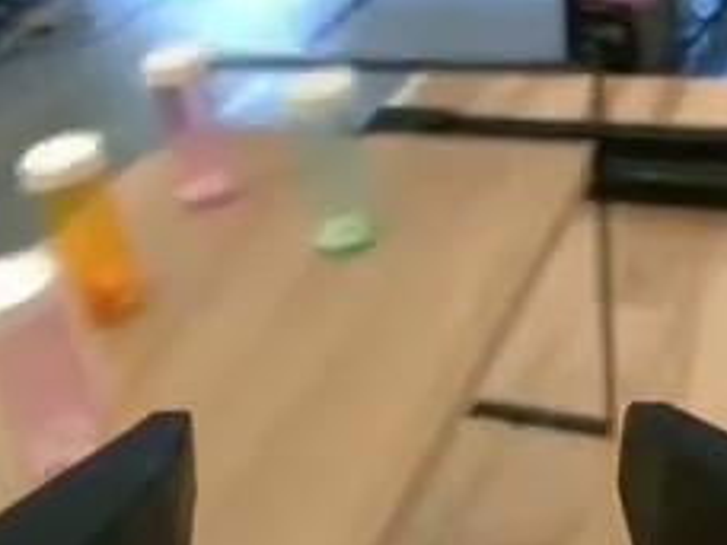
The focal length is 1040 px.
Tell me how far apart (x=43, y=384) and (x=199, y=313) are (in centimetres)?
8.4

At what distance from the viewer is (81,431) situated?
29.2cm

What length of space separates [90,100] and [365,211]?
2912 mm

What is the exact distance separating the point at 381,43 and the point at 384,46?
0.115 ft

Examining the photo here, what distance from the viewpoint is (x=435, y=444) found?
283 millimetres

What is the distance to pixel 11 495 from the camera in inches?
11.33

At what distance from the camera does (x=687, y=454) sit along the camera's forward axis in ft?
0.30

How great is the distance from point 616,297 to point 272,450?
0.33 m

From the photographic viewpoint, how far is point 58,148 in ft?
1.12

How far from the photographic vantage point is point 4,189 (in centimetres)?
269.8

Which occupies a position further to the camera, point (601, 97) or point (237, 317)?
point (601, 97)

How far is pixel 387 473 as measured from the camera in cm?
27.4

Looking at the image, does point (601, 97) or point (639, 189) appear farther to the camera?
point (601, 97)

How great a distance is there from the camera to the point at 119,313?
0.35 m

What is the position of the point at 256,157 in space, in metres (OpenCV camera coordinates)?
(-0.047, -0.050, 0.446)

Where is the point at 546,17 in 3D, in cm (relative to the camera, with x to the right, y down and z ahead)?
(54.3, -76.5, 312.7)

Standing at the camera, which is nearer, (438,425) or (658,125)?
(438,425)

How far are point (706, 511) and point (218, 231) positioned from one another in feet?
1.06

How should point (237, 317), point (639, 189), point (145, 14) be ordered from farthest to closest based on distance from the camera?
point (145, 14) > point (639, 189) > point (237, 317)

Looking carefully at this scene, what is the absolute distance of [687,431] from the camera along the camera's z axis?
3.86 inches

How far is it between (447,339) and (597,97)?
503 millimetres

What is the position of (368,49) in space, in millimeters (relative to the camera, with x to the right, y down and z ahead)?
(9, -673, 3119)

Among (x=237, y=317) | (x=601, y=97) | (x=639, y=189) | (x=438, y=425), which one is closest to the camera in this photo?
(x=438, y=425)
